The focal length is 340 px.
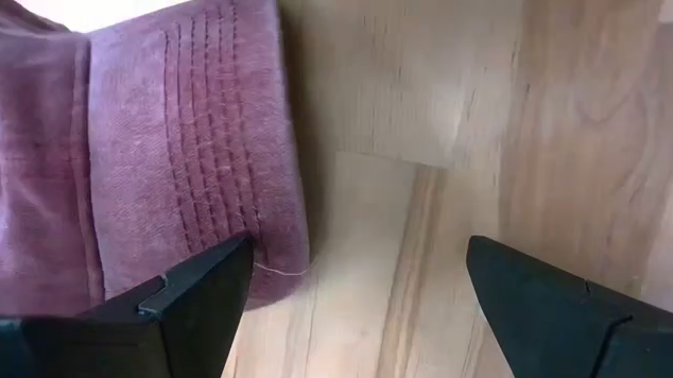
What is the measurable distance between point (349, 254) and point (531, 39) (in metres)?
0.090

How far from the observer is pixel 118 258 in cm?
12.3

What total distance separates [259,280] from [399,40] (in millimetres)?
95

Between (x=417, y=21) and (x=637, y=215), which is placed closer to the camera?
(x=637, y=215)

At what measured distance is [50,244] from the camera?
0.129m

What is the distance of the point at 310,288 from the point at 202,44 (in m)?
0.094

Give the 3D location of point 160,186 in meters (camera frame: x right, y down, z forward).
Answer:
(-0.059, -0.001, 0.115)

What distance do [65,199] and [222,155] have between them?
67 millimetres

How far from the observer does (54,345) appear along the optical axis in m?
0.039

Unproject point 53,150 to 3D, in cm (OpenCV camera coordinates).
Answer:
(-10.4, -1.4, 12.6)

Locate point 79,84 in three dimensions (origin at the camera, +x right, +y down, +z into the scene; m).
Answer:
(-0.094, -0.038, 0.125)

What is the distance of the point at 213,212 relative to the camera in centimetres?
11.4

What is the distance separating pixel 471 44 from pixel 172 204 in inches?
4.33

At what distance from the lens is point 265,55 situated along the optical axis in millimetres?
108

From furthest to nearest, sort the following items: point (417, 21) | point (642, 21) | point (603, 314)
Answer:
point (417, 21) > point (642, 21) > point (603, 314)

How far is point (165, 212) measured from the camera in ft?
0.381

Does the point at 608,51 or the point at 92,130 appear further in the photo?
the point at 92,130

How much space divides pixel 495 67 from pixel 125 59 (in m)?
0.122

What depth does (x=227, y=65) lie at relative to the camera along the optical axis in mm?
108

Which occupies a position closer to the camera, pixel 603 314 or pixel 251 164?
pixel 603 314

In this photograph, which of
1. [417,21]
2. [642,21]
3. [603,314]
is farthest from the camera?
[417,21]

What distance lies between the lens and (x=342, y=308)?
0.423ft

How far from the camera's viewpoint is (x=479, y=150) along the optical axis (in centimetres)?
10.7
